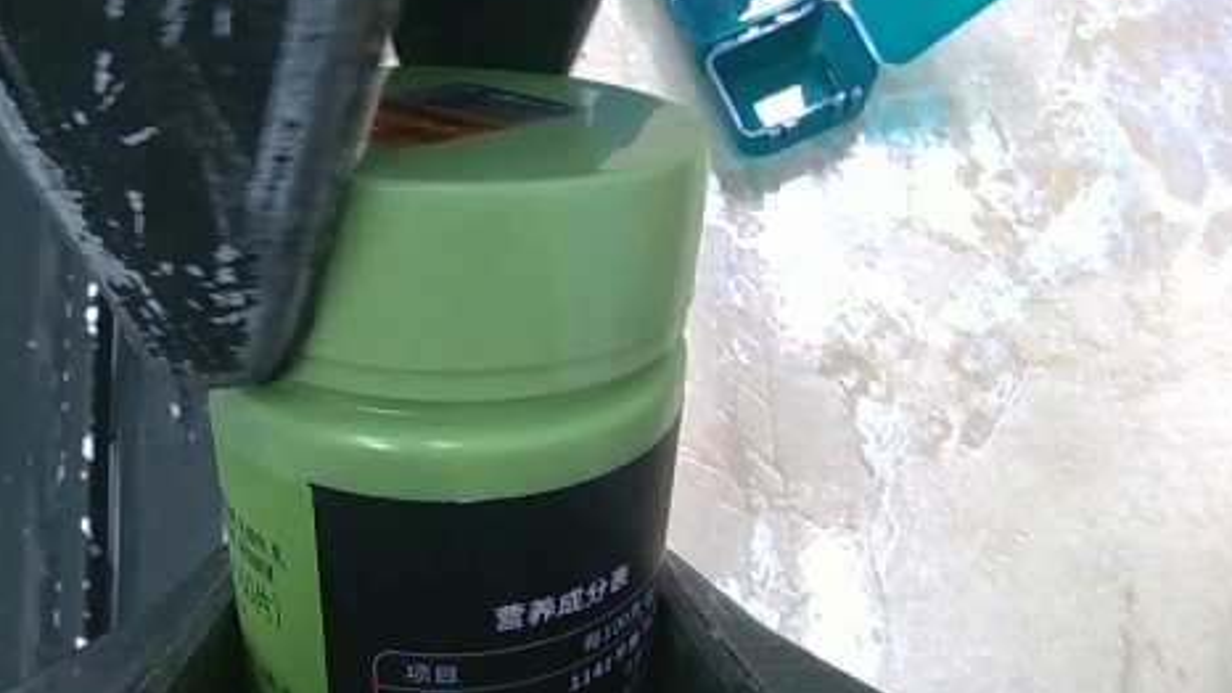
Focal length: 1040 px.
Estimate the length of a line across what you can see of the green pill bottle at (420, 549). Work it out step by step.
Physical span ≈ 4.5 cm
Opposite edges: (227, 528), (653, 575)
Span in pixels = √((653 - 227)² + (575 - 528)²) = 429 px
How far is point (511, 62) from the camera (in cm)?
11.5
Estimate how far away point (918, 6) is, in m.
0.26
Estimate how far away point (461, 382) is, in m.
0.09
